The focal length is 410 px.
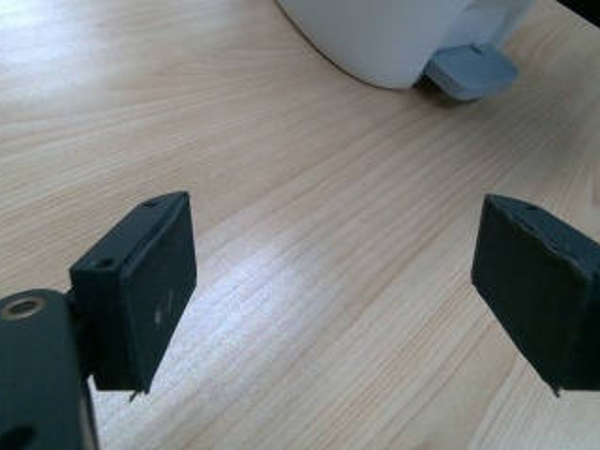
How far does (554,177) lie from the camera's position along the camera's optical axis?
0.274 meters

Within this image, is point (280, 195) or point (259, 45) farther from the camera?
point (259, 45)

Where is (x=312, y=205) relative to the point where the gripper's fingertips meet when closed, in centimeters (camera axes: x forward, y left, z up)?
(10.1, 0.6, 1.2)

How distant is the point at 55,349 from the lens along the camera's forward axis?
0.200 feet

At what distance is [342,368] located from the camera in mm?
169

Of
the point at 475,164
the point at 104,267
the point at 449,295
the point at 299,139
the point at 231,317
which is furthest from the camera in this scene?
the point at 475,164

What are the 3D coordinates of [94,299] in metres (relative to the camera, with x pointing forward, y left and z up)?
(0.072, 0.036, -0.013)

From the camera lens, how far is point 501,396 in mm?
178

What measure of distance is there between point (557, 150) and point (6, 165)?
34.1 cm

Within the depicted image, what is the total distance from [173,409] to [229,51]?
0.218 metres

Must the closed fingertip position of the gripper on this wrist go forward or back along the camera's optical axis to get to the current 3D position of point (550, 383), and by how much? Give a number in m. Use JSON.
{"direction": "back", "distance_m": 0.032}

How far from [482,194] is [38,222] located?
9.30 inches

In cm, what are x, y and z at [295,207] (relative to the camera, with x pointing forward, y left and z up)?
(21.0, 0.2, 0.9)

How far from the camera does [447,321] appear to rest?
0.632 ft

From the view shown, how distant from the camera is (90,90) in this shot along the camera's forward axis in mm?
222

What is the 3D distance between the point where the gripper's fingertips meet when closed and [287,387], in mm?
81

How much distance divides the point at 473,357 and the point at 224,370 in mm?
113

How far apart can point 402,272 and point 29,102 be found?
0.680 ft

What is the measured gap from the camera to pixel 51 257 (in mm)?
168

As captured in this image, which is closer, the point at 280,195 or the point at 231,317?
the point at 231,317

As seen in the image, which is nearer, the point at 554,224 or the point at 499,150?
the point at 554,224

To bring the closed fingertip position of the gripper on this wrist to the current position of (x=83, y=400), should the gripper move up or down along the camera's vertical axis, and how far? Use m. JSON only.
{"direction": "down", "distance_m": 0.021}

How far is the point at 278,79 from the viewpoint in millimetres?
264

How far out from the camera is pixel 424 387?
0.172 meters

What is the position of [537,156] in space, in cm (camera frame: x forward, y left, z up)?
(28.3, -16.8, 4.9)

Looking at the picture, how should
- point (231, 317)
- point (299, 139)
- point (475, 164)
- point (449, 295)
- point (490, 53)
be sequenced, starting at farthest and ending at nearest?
point (490, 53) > point (475, 164) > point (299, 139) > point (449, 295) > point (231, 317)

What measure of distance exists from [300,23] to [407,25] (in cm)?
8.5
